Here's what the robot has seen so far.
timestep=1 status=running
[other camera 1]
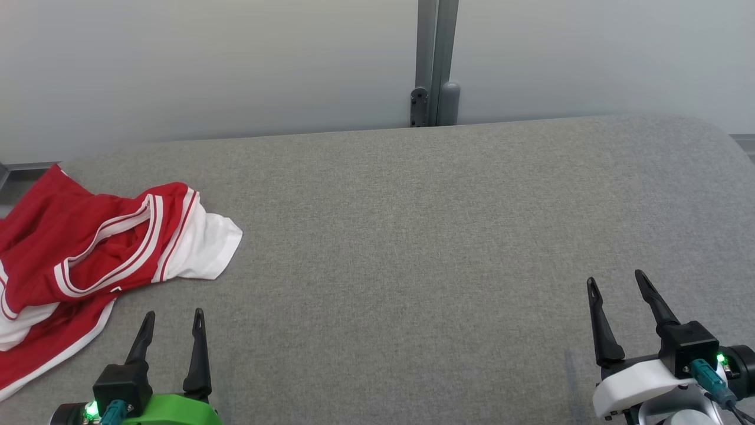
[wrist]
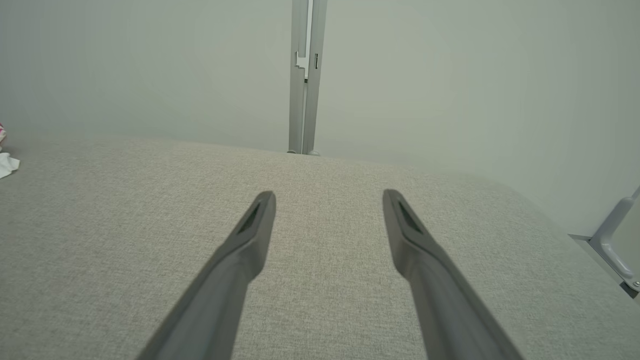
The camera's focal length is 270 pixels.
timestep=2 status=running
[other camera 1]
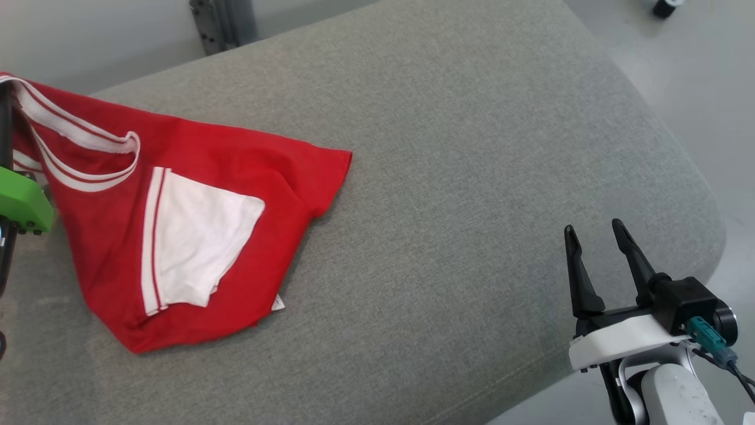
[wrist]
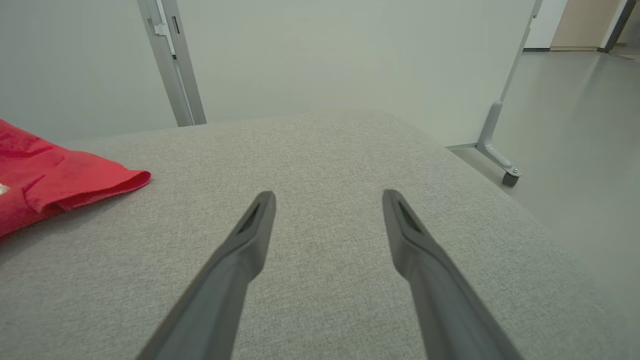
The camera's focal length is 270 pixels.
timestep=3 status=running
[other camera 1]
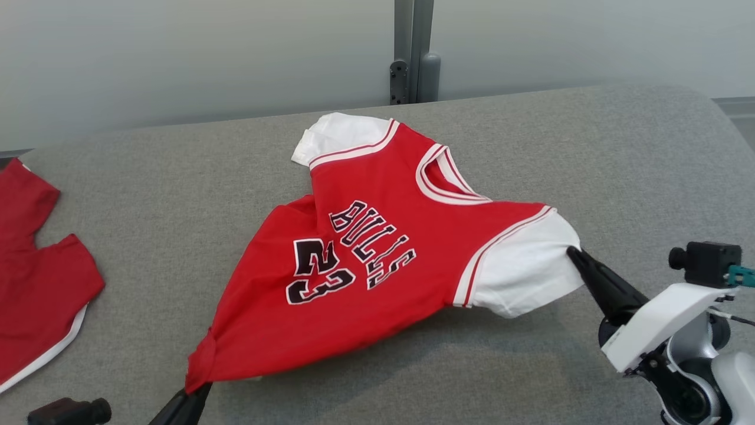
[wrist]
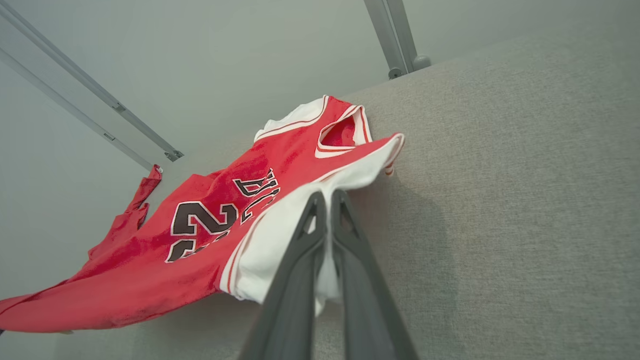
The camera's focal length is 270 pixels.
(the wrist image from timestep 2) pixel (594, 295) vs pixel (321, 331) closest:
pixel (321, 331)
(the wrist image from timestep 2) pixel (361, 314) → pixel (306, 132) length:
284 mm
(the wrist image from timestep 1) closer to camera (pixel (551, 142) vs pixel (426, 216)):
pixel (426, 216)
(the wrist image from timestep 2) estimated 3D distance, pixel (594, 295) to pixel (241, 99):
748 mm
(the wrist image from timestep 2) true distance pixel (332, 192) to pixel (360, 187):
34 mm
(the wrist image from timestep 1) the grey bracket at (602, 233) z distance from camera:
837 mm
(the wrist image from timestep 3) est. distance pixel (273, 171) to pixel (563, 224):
295 mm
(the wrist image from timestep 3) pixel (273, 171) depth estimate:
357 mm
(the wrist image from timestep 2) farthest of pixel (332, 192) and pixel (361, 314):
pixel (332, 192)
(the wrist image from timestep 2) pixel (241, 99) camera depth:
722 mm
